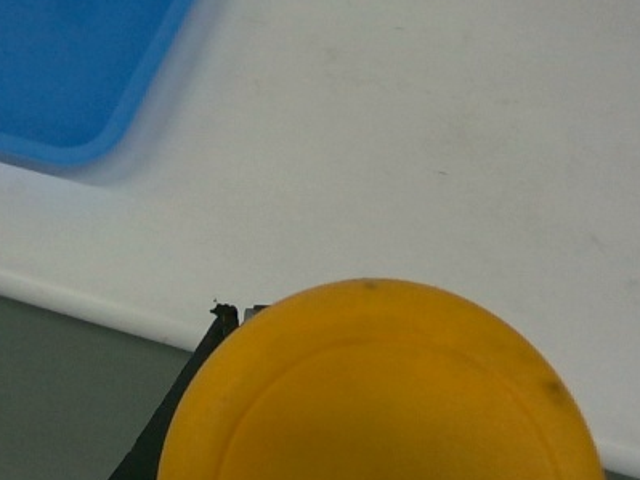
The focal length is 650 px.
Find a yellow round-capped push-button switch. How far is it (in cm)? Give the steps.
Position in the image: (384, 439)
Edge pixels: (172, 422), (584, 422)
Apparent span = 584 - 172 = 412 px
Physical span ≈ 4.3 cm
Distance = focal length * physical span / apparent span = 650 * 4.3 / 412 = 6.8 cm
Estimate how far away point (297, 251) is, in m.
0.39
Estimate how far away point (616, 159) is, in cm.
44.0
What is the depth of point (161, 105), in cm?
44.5
